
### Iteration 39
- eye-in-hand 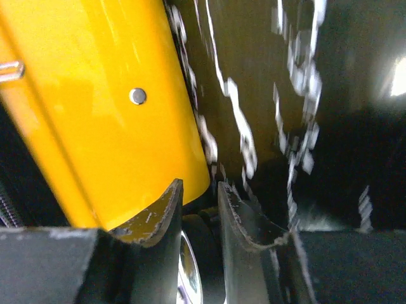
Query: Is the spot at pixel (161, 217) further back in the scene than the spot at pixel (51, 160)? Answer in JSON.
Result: {"estimate": false}
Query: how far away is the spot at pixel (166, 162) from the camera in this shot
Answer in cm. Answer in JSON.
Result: {"estimate_cm": 18.0}
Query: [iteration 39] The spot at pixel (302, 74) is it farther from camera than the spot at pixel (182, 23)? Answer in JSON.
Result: {"estimate": false}

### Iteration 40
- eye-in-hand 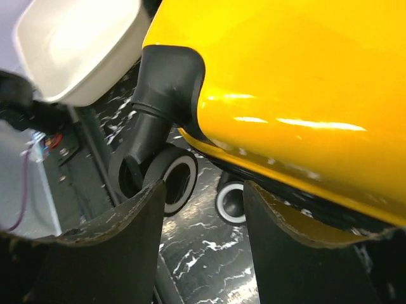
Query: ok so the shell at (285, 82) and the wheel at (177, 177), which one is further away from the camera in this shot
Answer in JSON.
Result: {"estimate": "wheel"}

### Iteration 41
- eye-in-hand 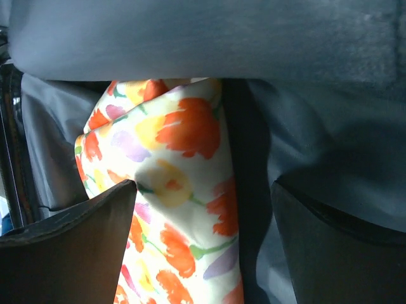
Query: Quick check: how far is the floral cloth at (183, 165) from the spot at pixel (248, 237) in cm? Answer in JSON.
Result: {"estimate_cm": 7.4}
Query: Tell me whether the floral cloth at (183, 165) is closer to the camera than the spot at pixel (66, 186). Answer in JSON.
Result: {"estimate": true}
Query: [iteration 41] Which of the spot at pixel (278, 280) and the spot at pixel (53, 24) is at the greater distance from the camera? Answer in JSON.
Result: {"estimate": "spot at pixel (278, 280)"}

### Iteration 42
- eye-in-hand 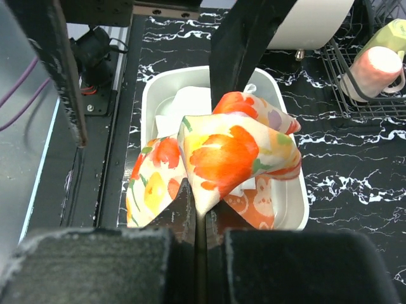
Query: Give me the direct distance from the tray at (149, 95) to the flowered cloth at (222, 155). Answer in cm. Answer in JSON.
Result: {"estimate_cm": 42.8}
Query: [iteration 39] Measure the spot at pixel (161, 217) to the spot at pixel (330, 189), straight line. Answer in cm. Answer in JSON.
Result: {"estimate_cm": 6.3}
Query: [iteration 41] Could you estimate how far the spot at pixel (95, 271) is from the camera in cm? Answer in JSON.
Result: {"estimate_cm": 9.5}
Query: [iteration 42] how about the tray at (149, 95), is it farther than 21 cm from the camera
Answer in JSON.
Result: {"estimate": true}
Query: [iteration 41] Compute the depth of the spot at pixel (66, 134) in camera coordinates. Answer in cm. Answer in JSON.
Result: {"estimate_cm": 25.1}
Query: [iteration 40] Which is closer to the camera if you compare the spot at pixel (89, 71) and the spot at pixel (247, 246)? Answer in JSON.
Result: {"estimate": "spot at pixel (247, 246)"}
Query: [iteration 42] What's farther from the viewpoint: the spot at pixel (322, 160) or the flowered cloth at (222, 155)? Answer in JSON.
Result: {"estimate": "spot at pixel (322, 160)"}
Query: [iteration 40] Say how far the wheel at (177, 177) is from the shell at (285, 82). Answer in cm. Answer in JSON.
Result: {"estimate_cm": 9.9}
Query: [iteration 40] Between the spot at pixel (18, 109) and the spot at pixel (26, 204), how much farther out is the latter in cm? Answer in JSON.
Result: {"estimate_cm": 7.8}
